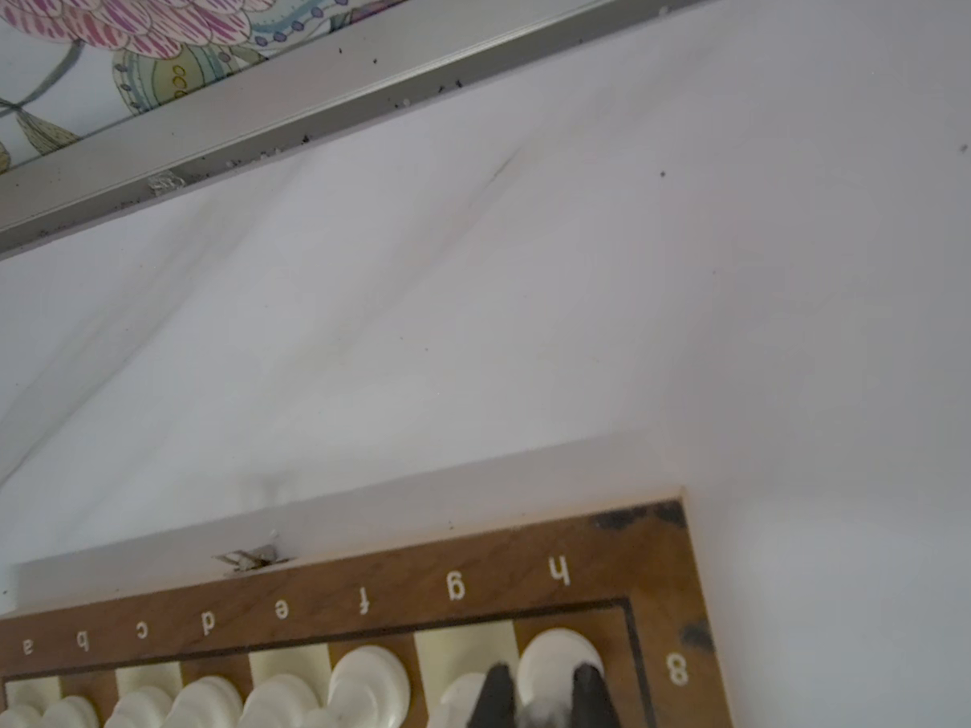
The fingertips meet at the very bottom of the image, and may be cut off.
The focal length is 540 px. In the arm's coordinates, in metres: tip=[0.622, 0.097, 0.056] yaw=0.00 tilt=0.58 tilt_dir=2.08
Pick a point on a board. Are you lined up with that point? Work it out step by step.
Board: pixel (454, 603)
Where the gripper would land: (554, 660)
Error right in the image ≈ -0.026 m
Error up in the image ≈ 0.005 m
Image right, in the arm's axes = (cos(yaw), sin(yaw)) = (cos(0.00), sin(0.00)) = (1.000, 0.000)
Image up, in the arm's axes = (-sin(yaw), cos(yaw)) = (0.000, 1.000)
Move = error right × image right + error up × image up = -0.026 × (1.000, 0.000) + 0.005 × (0.000, 1.000) = (-0.026, 0.005) m
Goal = tip + move = (0.622, 0.097) + (-0.026, 0.005) = (0.596, 0.102) m
Length of the move = √((-0.026)² + 0.005²) = 0.026 m
Lined up (within 0.02 m)? 0.026 ≥ 0.02, so no
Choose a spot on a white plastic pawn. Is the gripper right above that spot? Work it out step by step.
White plastic pawn: pixel (363, 717)
Where the gripper would land: (554, 660)
Error right in the image ≈ -0.043 m
Error up in the image ≈ -0.016 m
Image right, in the arm's axes = (cos(yaw), sin(yaw)) = (cos(0.00), sin(0.00)) = (1.000, 0.000)
Image up, in the arm's axes = (-sin(yaw), cos(yaw)) = (0.000, 1.000)
Move = error right × image right + error up × image up = -0.043 × (1.000, 0.000) + (-0.016) × (0.000, 1.000) = (-0.043, -0.016) m
Goal = tip + move = (0.622, 0.097) + (-0.043, -0.016) = (0.579, 0.081) m
Length of the move = √((-0.043)² + (-0.016)²) = 0.046 m
Lined up (within 0.02 m)? 0.046 ≥ 0.02, so no
